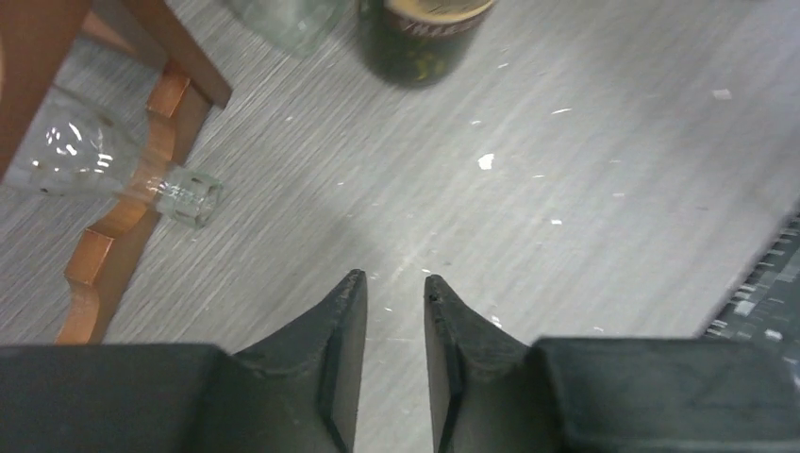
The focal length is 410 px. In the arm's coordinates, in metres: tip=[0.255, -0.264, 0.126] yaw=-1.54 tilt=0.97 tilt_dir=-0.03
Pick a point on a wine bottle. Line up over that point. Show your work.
Wine bottle: at (415, 32)
Spot straight below the gripper: (379, 273)
Gap right in the picture ≈ 0.014 m
Gap up in the picture ≈ 0.117 m
Picture right, in the arm's axes = (cos(yaw), sin(yaw)) = (cos(-1.54), sin(-1.54)) = (0.031, -1.000)
Picture up, in the arm's axes = (-sin(yaw), cos(yaw)) = (1.000, 0.031)
Move = gap right × picture right + gap up × picture up = 0.014 × (0.031, -1.000) + 0.117 × (1.000, 0.031) = (0.117, -0.010) m
Goal = tip + move = (0.255, -0.264) + (0.117, -0.010) = (0.372, -0.274) m
Distance to move = √(0.117² + (-0.010)²) = 0.117 m
Already lined up (within 0.02 m)? 0.117 ≥ 0.02, so no
